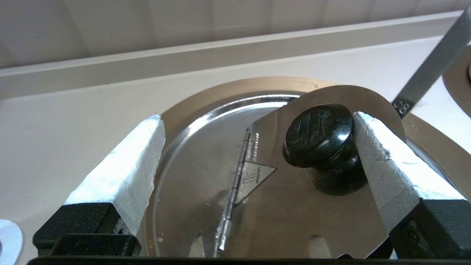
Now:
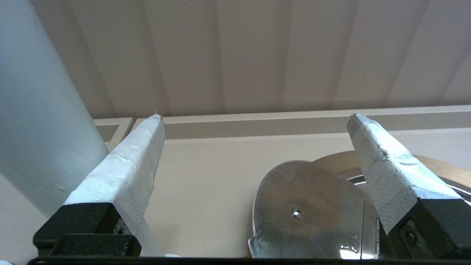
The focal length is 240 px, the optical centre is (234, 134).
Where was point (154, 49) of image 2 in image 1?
out of view
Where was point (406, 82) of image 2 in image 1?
[285, 3]
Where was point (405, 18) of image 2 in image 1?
out of view
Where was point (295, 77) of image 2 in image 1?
[162, 2]
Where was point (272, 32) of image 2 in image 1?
out of view
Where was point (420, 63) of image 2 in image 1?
out of view
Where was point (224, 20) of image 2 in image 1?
out of view
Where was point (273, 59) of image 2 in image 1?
out of view
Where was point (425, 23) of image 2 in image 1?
out of view
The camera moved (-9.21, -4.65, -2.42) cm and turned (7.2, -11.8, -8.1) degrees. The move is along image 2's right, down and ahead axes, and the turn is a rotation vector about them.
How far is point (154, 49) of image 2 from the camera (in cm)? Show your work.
Same point in image 1: out of view, so can't triangulate
Depth by eye ≈ 32.6 cm
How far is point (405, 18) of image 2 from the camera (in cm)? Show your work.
Same point in image 1: out of view, so can't triangulate
Depth by eye ≈ 29.3 cm
